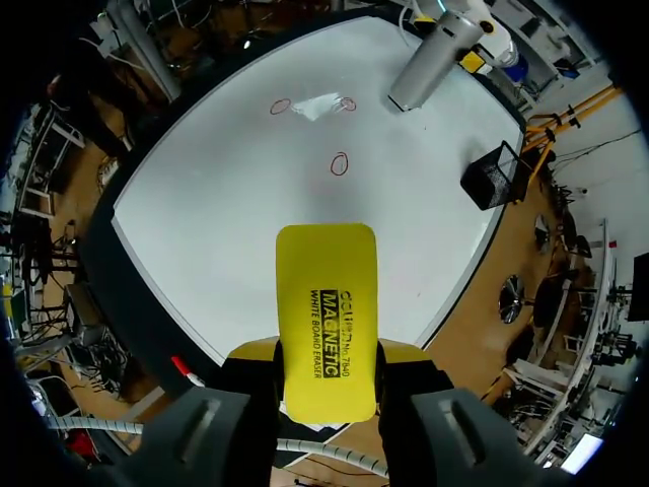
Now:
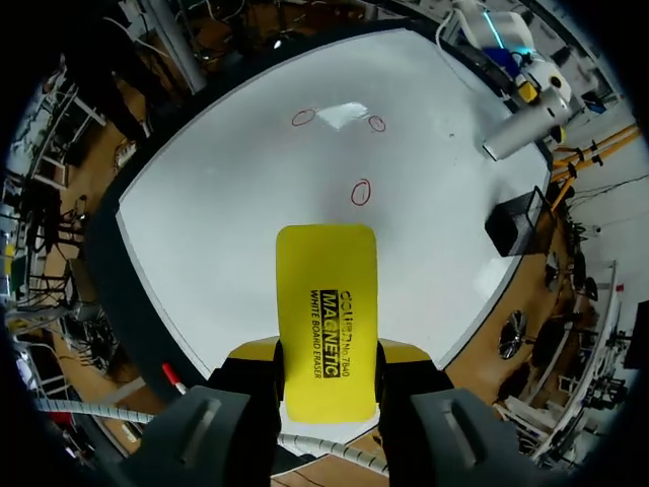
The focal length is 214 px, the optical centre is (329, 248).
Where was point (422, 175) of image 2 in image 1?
[394, 145]
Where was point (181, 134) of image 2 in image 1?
[165, 139]
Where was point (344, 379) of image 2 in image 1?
moved
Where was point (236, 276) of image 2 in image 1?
[235, 258]
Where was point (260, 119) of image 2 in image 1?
[239, 114]
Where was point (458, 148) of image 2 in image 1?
[426, 118]
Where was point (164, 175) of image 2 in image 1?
[154, 178]
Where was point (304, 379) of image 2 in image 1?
moved
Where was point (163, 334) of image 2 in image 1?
[171, 330]
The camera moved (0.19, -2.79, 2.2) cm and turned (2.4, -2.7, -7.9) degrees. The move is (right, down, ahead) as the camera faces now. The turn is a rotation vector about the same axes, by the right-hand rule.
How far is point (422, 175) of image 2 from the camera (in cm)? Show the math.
Same point in image 1: (394, 145)
Lens distortion: too large to triangulate
Depth by eye: about 28.5 cm
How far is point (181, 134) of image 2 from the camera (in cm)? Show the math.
Same point in image 1: (165, 139)
Lens distortion: too large to triangulate
Depth by eye: about 27.4 cm
